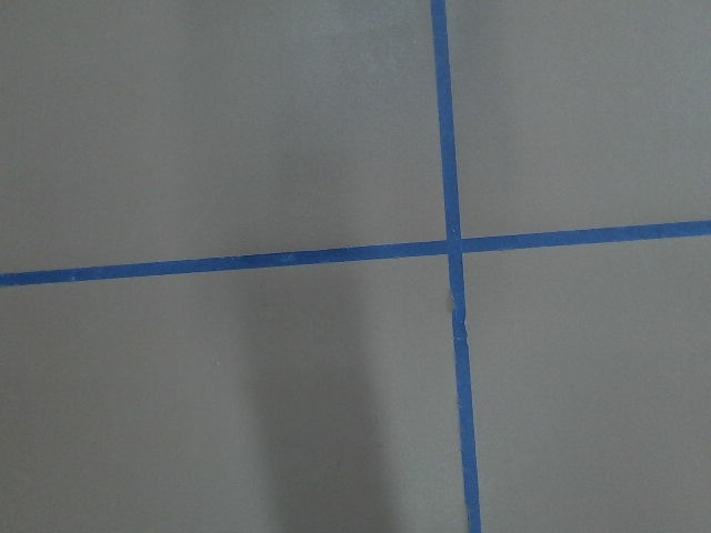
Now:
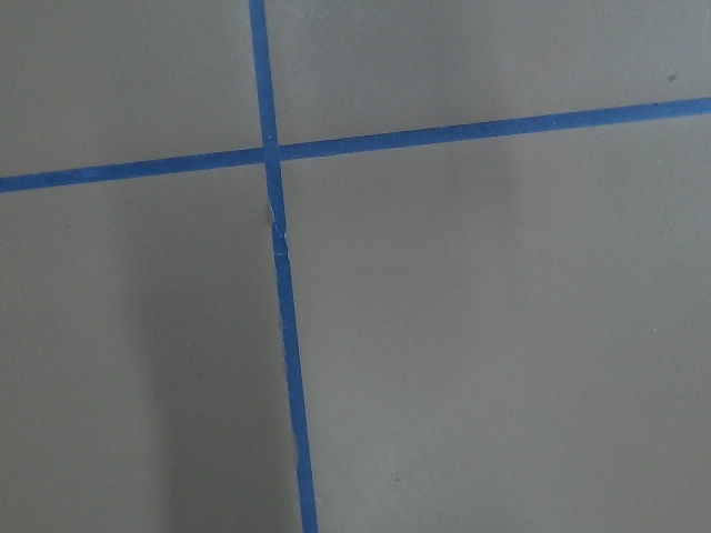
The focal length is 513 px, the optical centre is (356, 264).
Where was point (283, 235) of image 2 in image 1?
[463, 322]
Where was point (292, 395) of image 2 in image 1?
[466, 470]
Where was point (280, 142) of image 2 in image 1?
[463, 236]
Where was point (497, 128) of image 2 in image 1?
[672, 229]
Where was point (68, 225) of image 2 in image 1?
[265, 304]
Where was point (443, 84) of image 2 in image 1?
[621, 187]
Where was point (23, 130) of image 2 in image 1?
[229, 217]
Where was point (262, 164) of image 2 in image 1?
[445, 255]
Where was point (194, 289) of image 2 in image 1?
[378, 366]
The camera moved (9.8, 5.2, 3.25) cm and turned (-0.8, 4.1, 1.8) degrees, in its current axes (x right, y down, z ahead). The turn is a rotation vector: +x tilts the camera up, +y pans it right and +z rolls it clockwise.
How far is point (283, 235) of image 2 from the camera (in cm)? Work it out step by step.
Match in image 1: (463, 322)
Lens distortion: small
Corrected for the turn = (463, 322) rotated by (0.8, -4.1, -1.8) degrees = (427, 311)
Disparity in x = 427 - 283 = 144 px
Pixels from centre = 427 - 356 = 71 px
Depth = (focal length × move right - pixels from centre × move ahead) / disparity = (513 × 9.8 - 71 × 3.25) / 144 = (5027.4 - 230.75) / 144 = 4796.65 / 144 = 33.3 cm
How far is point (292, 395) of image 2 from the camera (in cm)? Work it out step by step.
Match in image 1: (466, 470)
Lens distortion: small
Corrected for the turn = (466, 470) rotated by (0.8, -4.1, -1.8) degrees = (434, 456)
Disparity in x = 434 - 292 = 142 px
Pixels from centre = 434 - 356 = 78 px
Depth = (focal length × move right - pixels from centre × move ahead) / disparity = (513 × 9.8 - 78 × 3.25) / 142 = (5027.4 - 253.5) / 142 = 4773.9 / 142 = 33.6 cm
